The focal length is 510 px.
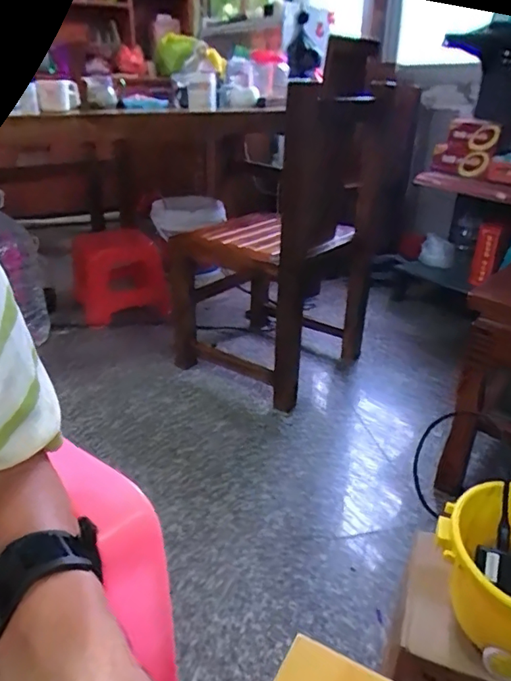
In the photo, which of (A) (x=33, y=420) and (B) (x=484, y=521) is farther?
(B) (x=484, y=521)

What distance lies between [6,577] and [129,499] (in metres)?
0.153

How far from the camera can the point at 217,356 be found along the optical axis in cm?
146.6

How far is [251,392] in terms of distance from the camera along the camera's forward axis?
1386mm

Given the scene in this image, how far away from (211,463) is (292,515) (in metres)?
0.231

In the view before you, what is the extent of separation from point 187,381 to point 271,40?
1.742 m

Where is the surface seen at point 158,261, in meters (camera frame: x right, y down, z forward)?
(-0.377, -0.305, 1.983)

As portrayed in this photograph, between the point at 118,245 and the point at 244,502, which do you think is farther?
the point at 118,245

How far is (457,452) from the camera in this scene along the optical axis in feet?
3.492

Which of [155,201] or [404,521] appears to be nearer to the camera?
[404,521]

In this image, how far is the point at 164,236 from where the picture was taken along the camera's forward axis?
205.6 centimetres

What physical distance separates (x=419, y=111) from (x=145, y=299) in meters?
1.303

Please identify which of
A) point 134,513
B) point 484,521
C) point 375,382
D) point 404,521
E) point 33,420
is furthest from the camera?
point 375,382

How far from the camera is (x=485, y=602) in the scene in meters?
0.439

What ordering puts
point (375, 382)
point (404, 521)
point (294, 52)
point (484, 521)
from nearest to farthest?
1. point (484, 521)
2. point (404, 521)
3. point (375, 382)
4. point (294, 52)

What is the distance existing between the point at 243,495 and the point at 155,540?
2.352ft

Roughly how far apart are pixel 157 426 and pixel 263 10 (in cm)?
214.0

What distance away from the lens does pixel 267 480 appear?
43.88 inches

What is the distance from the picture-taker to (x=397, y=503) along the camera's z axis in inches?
41.92

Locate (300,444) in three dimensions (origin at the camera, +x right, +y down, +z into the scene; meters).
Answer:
(0.108, 0.249, 1.223)

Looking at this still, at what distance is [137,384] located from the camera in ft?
4.993

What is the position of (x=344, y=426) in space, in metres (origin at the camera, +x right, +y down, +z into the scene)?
(0.226, 0.217, 1.294)

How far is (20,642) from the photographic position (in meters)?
0.206
